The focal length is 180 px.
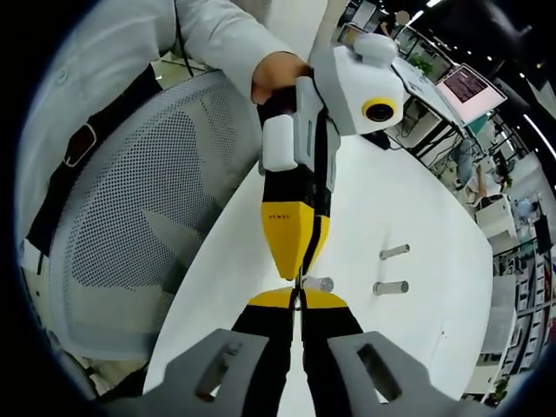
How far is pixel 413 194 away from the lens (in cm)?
39.2

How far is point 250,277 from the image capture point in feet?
0.767

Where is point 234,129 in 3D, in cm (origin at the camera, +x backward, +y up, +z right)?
(-25.0, 12.1, -8.2)

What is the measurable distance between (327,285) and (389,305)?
182mm

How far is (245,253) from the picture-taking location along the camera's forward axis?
0.244m

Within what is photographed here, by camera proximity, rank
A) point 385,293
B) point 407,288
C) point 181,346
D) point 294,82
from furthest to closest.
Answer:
point 385,293
point 407,288
point 181,346
point 294,82

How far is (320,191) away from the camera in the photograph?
13.6 cm

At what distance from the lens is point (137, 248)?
6.85 inches

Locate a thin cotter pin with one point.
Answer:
(298, 289)

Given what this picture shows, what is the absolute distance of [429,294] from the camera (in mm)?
298

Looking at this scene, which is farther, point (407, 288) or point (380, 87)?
point (407, 288)

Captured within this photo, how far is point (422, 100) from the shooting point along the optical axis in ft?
1.136

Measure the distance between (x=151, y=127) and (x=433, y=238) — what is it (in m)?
0.586

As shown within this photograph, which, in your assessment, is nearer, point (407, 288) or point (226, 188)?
point (407, 288)

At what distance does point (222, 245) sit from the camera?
9.45 inches

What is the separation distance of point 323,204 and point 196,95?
199 mm

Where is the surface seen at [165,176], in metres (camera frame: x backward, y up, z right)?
(-0.190, 0.042, -0.154)

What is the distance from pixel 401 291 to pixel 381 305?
0.071m
